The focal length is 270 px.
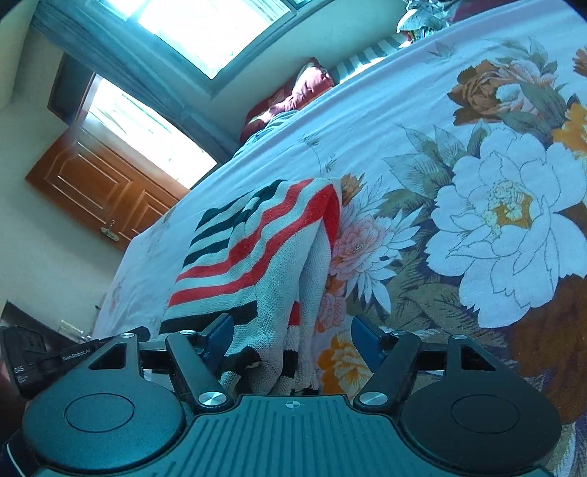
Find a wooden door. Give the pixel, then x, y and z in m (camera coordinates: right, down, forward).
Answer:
(102, 187), at (-1.751, -0.608, 2.023)

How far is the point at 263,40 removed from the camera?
1393mm

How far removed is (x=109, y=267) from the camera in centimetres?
204.1

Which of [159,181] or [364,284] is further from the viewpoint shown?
[159,181]

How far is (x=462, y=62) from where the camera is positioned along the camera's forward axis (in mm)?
220

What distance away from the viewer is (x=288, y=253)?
202 mm

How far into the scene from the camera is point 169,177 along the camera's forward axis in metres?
2.642

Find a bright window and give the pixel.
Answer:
(206,29)

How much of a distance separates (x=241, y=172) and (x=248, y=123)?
1.292 metres

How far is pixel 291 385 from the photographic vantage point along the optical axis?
5.83 inches

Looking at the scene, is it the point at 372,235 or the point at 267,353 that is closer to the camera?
the point at 267,353

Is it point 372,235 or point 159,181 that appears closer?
point 372,235

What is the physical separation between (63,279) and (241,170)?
218.6cm

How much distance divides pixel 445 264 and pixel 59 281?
251.5 centimetres

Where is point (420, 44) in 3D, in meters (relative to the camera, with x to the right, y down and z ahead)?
(0.196, -0.323, 0.298)

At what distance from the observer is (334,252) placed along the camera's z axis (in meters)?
0.232

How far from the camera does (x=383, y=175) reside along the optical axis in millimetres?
235

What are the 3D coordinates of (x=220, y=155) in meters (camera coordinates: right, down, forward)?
(-0.563, -0.755, 1.966)

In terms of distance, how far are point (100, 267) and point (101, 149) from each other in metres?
1.146
